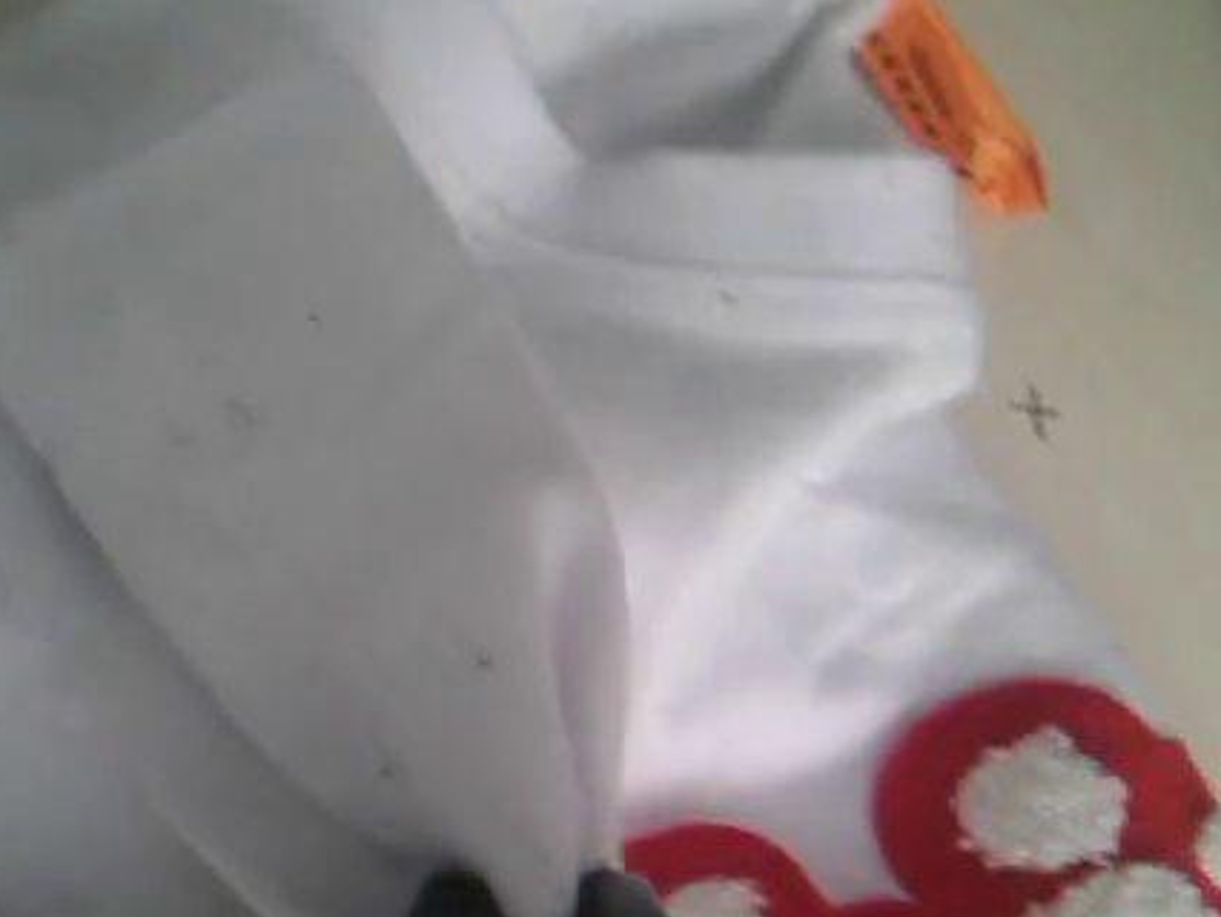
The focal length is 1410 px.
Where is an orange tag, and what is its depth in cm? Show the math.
Location: (924, 67)
Opposite edges: (886, 17), (1030, 210)
Size in the image = sqrt((1030 - 886)**2 + (210 - 17)**2) = 241 px
True size ~ 4.4 cm
Depth = focal length * true size / size in the image = 1410 * 4.4 / 241 = 25.7 cm
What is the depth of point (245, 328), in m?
0.178
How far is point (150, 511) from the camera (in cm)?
17.1
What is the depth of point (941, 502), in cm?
21.7
